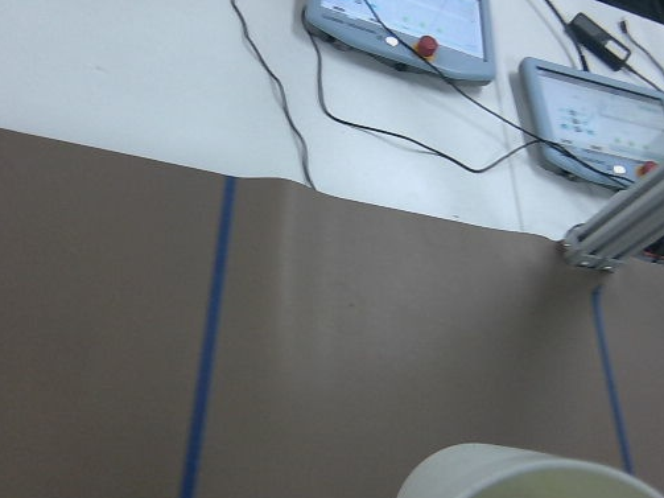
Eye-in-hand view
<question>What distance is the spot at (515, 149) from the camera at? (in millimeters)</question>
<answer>892 mm</answer>
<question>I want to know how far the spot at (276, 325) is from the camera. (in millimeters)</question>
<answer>507 mm</answer>
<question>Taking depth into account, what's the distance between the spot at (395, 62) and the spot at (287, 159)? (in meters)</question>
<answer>0.25 m</answer>
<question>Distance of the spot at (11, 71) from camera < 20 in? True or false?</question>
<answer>false</answer>
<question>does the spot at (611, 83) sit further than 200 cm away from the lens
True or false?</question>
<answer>false</answer>
